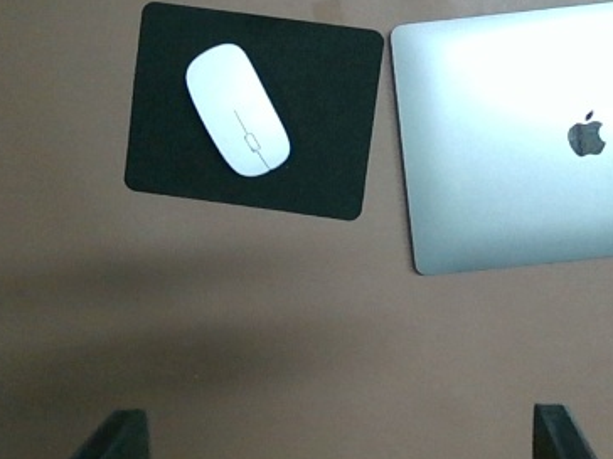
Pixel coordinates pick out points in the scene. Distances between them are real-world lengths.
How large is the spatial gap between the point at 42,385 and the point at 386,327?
1.023 ft

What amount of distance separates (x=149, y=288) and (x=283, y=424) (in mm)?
169

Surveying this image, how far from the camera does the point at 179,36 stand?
0.556m

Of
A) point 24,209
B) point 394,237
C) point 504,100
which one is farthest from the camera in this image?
point 24,209

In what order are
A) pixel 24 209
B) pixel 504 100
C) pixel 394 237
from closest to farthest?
pixel 504 100
pixel 394 237
pixel 24 209

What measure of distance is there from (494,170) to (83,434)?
43.3 centimetres

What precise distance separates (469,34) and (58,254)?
15.85 inches

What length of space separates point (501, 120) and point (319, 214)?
17.3cm

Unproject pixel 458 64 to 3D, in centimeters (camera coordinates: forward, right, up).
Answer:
(52.1, 12.6, 13.6)

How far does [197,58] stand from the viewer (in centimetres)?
55.5

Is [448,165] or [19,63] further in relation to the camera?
[19,63]

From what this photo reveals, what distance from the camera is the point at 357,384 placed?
1.910ft

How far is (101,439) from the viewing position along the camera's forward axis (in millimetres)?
143

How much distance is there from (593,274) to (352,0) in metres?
0.310

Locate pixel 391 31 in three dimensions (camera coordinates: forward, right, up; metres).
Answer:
(0.529, 0.071, 0.166)

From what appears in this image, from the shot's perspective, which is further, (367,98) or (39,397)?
(39,397)

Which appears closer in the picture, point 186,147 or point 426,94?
point 426,94

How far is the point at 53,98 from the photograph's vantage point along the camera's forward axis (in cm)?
58.1

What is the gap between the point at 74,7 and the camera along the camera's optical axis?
565 millimetres

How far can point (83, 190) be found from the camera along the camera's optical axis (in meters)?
0.590

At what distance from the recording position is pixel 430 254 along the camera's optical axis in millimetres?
551

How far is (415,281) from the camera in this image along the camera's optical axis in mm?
561

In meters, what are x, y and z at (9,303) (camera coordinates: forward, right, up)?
(0.617, -0.260, -0.064)
